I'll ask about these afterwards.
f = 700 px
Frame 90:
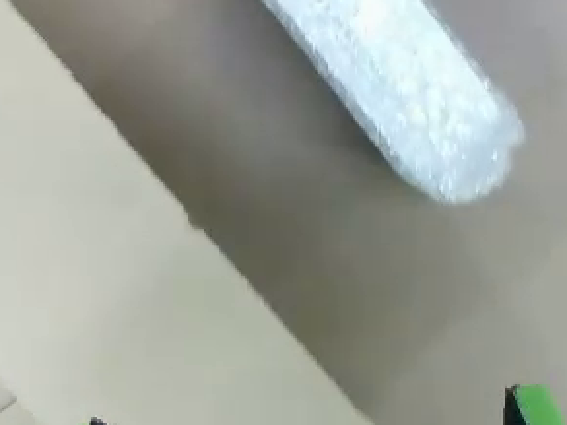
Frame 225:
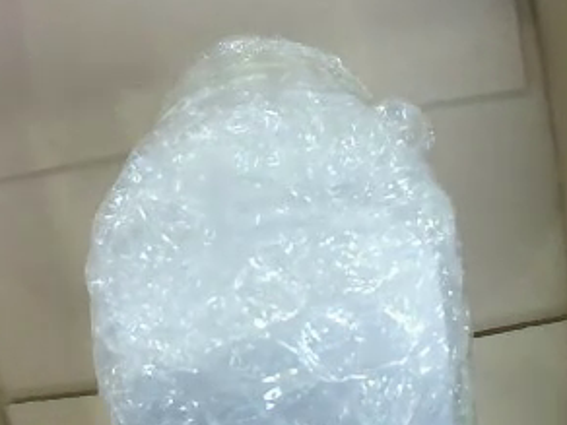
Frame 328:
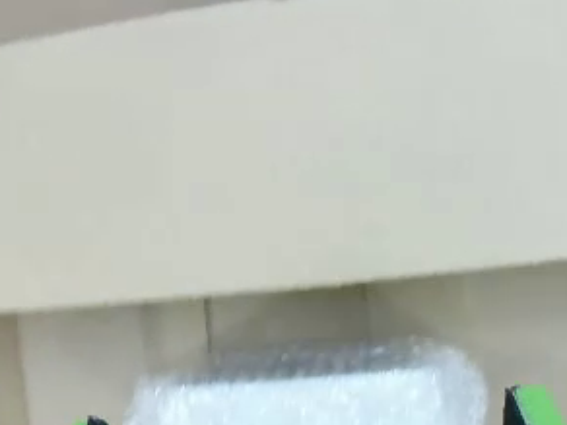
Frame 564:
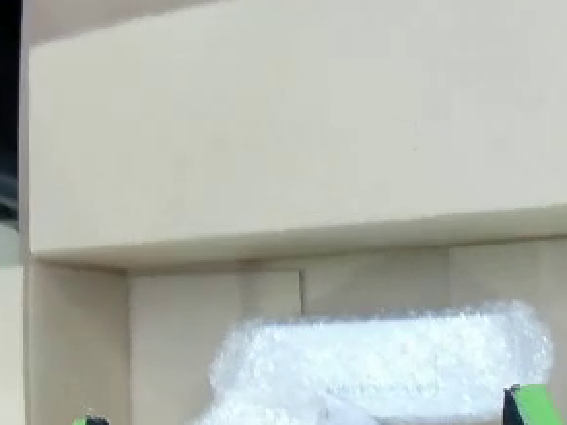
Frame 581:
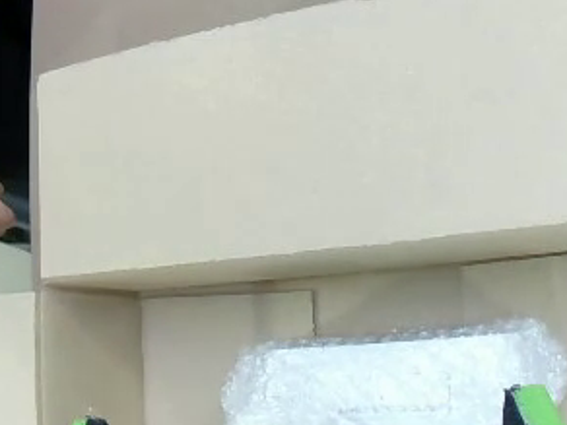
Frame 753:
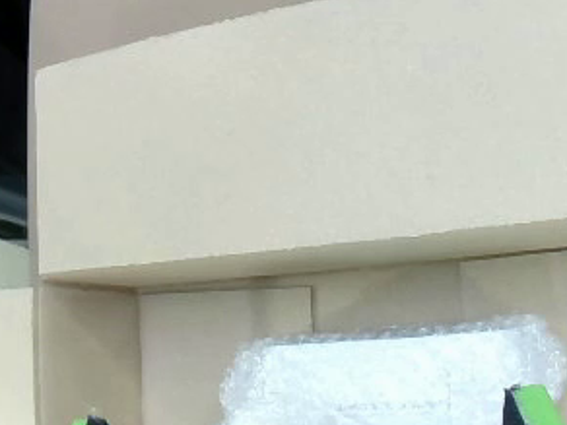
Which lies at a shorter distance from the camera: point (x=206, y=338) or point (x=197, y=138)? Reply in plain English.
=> I'd say point (x=197, y=138).
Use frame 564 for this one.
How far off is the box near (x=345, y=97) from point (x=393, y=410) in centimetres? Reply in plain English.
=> Close to 15.1 cm.
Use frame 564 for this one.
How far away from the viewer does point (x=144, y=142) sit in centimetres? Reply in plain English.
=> Roughly 35.9 cm from the viewpoint.
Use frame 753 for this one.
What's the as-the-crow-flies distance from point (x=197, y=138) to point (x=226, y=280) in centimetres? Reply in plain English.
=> They're about 12.4 cm apart.
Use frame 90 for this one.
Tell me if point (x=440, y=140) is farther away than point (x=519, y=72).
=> no
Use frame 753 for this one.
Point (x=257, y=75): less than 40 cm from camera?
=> yes
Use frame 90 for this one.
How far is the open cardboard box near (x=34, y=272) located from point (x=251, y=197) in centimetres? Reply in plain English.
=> I'd say 13.5 cm.
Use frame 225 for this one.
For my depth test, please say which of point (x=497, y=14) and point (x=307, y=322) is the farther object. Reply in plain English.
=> Point (x=497, y=14) is further away.
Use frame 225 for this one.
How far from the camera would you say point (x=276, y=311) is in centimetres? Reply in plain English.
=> Looks like 9.3 cm.
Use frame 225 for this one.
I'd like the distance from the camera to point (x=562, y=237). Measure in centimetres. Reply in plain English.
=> Point (x=562, y=237) sits about 25.8 cm away.
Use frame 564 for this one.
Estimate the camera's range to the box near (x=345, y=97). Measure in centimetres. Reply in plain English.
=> I'd estimate 32.6 cm.
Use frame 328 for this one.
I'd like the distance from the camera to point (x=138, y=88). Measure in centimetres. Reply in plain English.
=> It's about 29.2 cm away.
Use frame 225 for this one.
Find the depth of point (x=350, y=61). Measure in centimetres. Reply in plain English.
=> That's 25.4 cm.
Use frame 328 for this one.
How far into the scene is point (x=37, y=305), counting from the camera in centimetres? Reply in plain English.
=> Roughly 30.2 cm.
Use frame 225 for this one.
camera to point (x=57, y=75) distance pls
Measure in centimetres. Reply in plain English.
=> Estimated at 26.4 cm.
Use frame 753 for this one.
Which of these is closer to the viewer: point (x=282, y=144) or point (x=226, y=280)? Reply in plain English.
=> Point (x=282, y=144) is in front.
